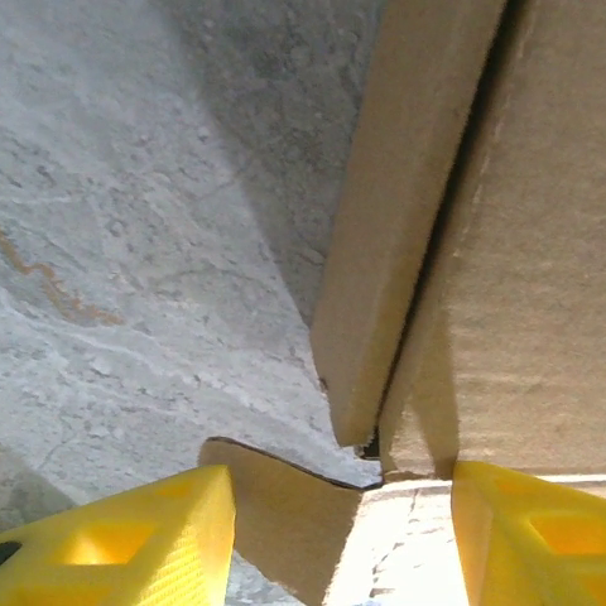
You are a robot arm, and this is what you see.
Question: How much do the fingers need to go left or right to get in line with the box at column 592, row 253 (millimetres)? Leave out the unit. Count right as positive.
Answer: 37

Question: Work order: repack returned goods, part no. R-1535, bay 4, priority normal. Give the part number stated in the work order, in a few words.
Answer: Part no. R-1535

Question: Depth estimate for the box at column 592, row 253, please. Give it in millimetres. Leave out the unit.
Answer: 73

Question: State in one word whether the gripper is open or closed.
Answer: Open

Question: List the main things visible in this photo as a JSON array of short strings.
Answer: ["cardboard box", "grey stone-look surface", "two yellow gripper fingers"]

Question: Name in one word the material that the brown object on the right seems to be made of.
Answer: Cardboard

